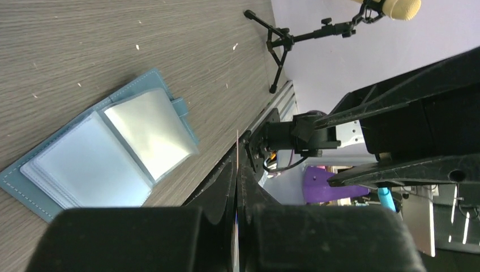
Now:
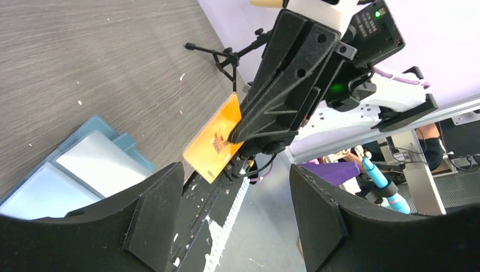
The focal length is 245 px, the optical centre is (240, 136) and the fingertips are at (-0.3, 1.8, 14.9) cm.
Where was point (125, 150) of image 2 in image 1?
[180, 116]
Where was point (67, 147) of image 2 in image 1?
[119, 99]
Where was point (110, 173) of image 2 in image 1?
[156, 139]
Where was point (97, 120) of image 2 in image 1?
[156, 74]
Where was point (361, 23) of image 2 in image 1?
out of view
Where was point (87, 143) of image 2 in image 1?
[145, 101]
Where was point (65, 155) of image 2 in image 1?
[115, 108]
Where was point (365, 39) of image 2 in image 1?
out of view
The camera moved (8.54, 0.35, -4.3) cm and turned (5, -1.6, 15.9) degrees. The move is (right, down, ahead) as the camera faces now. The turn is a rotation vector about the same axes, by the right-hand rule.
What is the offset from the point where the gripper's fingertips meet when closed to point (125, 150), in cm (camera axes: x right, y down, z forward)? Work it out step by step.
In image 1: (180, 116)
Lens distortion: small
Corrected for the turn = (180, 116) rotated by (-5, 1.6, -15.9) degrees = (187, 153)
Shift in x = 187 - 125 = 62 px
Pixels from centre = 187 - 240 = -53 px
Depth = (focal length × move right - pixels from centre × move ahead) / shift = (245 × 8.54 - (-53) × (-4.3)) / 62 = (2092.3 - 227.9) / 62 = 1864.4 / 62 = 30.1 cm
Right of the camera = (x - centre x) × depth / focal length = (125 - 240) × 30.1 / 245 = -14.1 cm
Down from the camera = (y - centre y) × depth / focal length = (150 - 136) × 30.1 / 245 = 1.7 cm
Offset = (right, down, depth) - fingertips = (-14.1, 1.7, 30.1) - (-0.3, 1.8, 14.9) = (-13.8, -0.1, 15.2) cm
Between the fingers? no
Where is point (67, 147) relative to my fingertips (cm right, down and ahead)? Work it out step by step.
In image 1: (119, 99)
Lens distortion: small
Corrected for the turn = (119, 99) rotated by (-5, 1.6, -15.9) degrees = (125, 154)
Shift in x = 125 - 67 = 58 px
Pixels from centre = 125 - 240 = -115 px
Depth = (focal length × move right - pixels from centre × move ahead) / shift = (245 × 8.54 - (-115) × (-4.3)) / 58 = (2092.3 - 494.5) / 58 = 1597.8 / 58 = 27.5 cm
Right of the camera ≈ -19.6 cm
Down from the camera ≈ 1.2 cm
Offset = (right, down, depth) - fingertips = (-19.6, 1.2, 27.5) - (-0.3, 1.8, 14.9) = (-19.3, -0.6, 12.6) cm
Between the fingers? no
